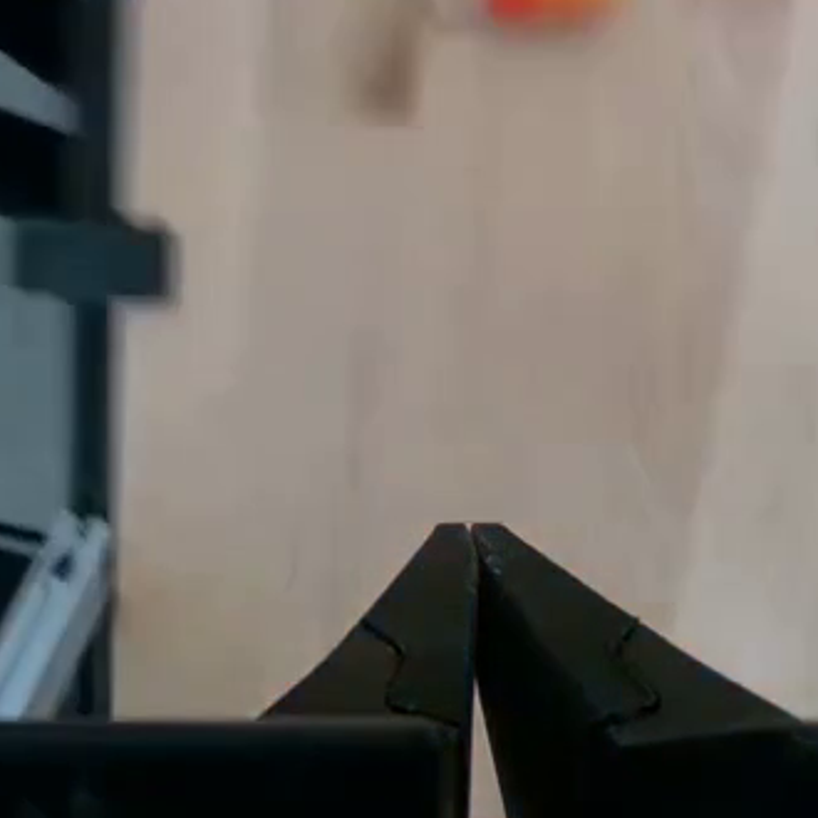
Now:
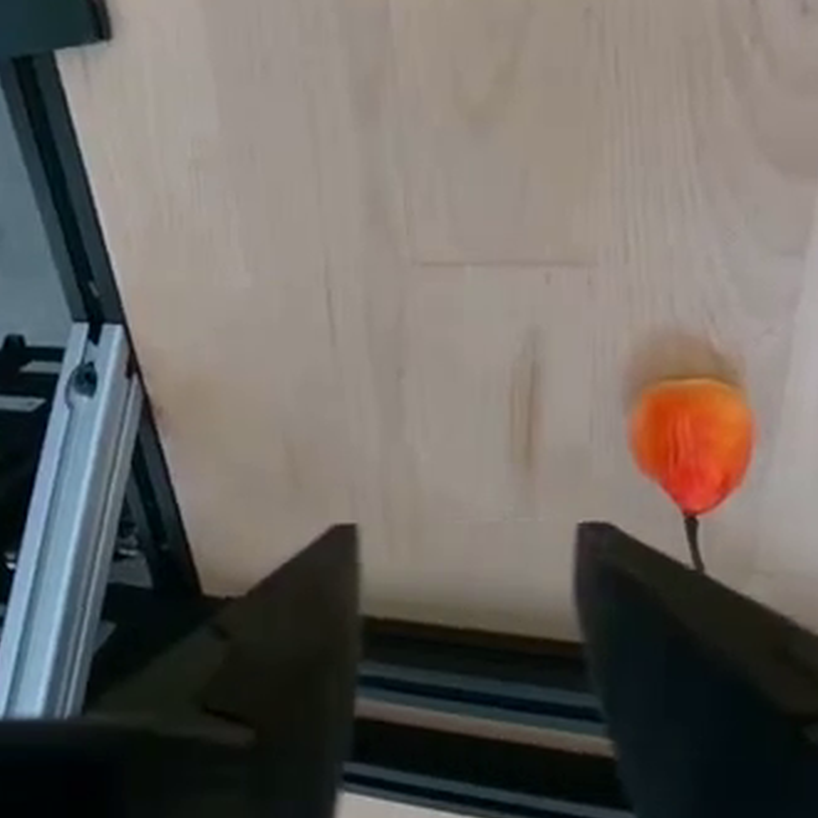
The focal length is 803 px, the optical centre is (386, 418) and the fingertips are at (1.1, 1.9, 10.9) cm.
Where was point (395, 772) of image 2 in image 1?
out of view
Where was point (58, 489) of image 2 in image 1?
[12, 662]
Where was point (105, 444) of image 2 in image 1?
[70, 629]
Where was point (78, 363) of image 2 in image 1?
[62, 550]
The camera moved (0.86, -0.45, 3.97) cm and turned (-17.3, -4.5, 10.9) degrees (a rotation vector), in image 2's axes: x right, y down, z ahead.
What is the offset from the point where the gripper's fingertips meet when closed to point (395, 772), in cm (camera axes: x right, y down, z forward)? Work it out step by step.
In image 1: out of view, so can't triangulate
Depth by eye ~ 28.8 cm
Right of the camera = (x - centre x) * depth / focal length = (395 - 386) * 28.8 / 803 = 0.3 cm
Down from the camera = (y - centre y) * depth / focal length = (772 - 418) * 28.8 / 803 = 12.7 cm
From the fingertips = (right, down, depth) - fingertips = (0.3, 12.7, 28.8) - (1.1, 1.9, 10.9) = (-0.8, 10.8, 17.9) cm
Between the fingers? no
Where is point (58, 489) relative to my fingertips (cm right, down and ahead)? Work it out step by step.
In image 1: (12, 662)
Lens distortion: small
Corrected for the turn = (12, 662) rotated by (17.3, 4.5, -10.9) degrees = (130, 465)
Parallax in x = 130 - 58 = 72 px
Pixels from centre = 130 - 386 = -256 px
Depth = (focal length * move right - pixels from centre * move ahead) / parallax = (803 * 0.86 - (-256) * 3.97) / 72 = (690.58 - (-1016.32)) / 72 = 1706.9 / 72 = 23.7 cm
Right of the camera = (x - centre x) * depth / focal length = (58 - 386) * 23.7 / 803 = -9.7 cm
Down from the camera = (y - centre y) * depth / focal length = (489 - 418) * 23.7 / 803 = 2.1 cm
From the fingertips = (right, down, depth) - fingertips = (-9.7, 2.1, 23.7) - (1.1, 1.9, 10.9) = (-10.8, 0.2, 12.8) cm
Between the fingers? no
